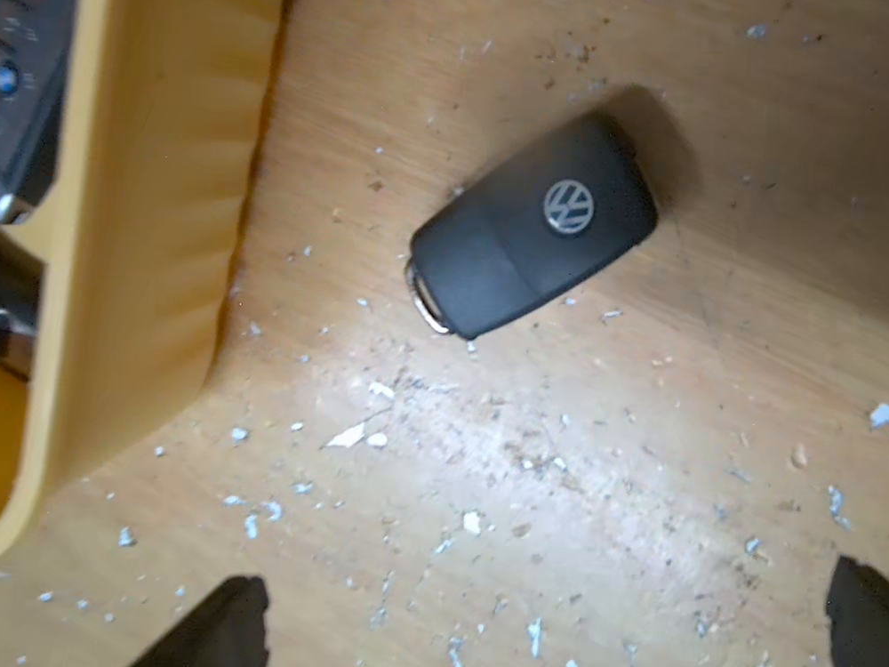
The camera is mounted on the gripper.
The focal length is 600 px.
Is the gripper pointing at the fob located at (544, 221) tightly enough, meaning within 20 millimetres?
no
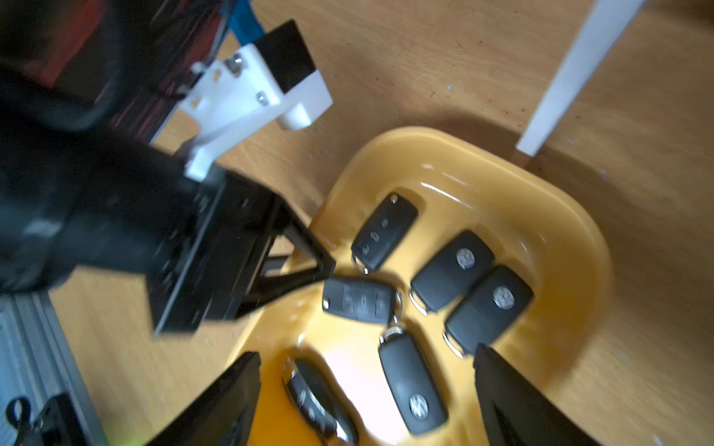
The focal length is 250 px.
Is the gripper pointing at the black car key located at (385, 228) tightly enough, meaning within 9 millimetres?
no
